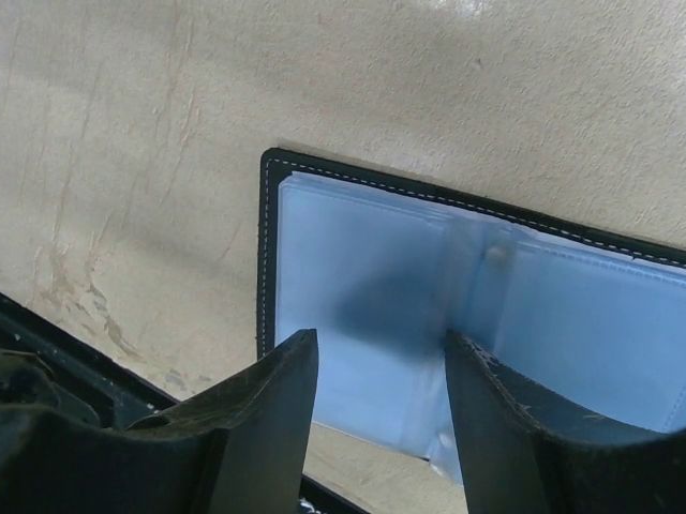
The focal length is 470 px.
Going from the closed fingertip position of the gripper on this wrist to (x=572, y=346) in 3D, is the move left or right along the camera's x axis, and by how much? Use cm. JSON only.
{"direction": "right", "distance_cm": 5.3}

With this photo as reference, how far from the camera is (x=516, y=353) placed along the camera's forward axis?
0.441 feet

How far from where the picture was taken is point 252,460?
77 millimetres

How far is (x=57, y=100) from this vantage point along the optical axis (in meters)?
0.196

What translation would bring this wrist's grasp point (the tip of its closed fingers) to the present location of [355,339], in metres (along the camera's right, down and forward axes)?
(-0.008, 0.000, 0.012)

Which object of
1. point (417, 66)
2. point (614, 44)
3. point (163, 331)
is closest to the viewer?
point (614, 44)

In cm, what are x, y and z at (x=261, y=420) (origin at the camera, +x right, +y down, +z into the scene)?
(-1.4, 2.8, 8.1)

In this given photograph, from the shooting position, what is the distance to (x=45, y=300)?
256mm

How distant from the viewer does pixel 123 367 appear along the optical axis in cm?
24.9

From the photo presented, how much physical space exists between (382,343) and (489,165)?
2.63 inches

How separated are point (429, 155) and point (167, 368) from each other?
0.167m

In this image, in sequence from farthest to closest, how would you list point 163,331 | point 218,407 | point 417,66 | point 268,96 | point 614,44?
point 163,331 > point 268,96 > point 417,66 > point 614,44 > point 218,407

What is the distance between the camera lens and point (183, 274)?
200 millimetres

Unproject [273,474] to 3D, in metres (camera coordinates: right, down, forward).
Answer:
(-0.013, 0.042, 0.091)

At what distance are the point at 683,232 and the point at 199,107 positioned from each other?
0.502 ft

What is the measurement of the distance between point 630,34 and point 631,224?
1.81 inches

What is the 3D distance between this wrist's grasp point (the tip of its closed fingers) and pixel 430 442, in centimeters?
4.4

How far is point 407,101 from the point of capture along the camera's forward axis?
0.131 metres

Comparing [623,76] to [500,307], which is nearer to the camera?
[623,76]

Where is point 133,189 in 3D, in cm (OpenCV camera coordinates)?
(-8.3, -2.7, 19.4)

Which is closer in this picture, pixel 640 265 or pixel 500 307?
pixel 640 265

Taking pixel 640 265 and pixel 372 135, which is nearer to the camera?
pixel 640 265

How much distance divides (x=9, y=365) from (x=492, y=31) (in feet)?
0.395

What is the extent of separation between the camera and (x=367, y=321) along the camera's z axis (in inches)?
6.07

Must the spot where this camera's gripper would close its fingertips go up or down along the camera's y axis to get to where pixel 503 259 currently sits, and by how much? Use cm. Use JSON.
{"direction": "up", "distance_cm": 2.8}

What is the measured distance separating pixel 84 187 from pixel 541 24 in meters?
0.188

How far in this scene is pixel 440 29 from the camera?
0.121 m
